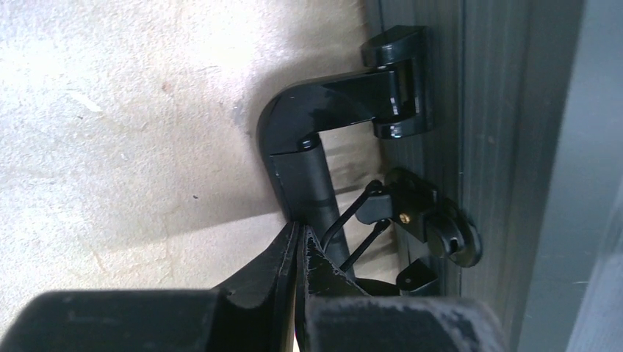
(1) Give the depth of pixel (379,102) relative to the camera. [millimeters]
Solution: 113
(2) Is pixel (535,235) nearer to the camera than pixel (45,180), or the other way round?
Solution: pixel (535,235)
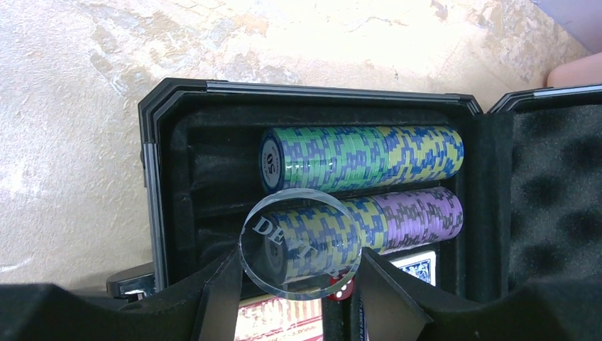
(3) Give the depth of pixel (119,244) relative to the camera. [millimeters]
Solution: 165
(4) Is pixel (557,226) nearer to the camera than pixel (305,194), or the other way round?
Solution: pixel (305,194)
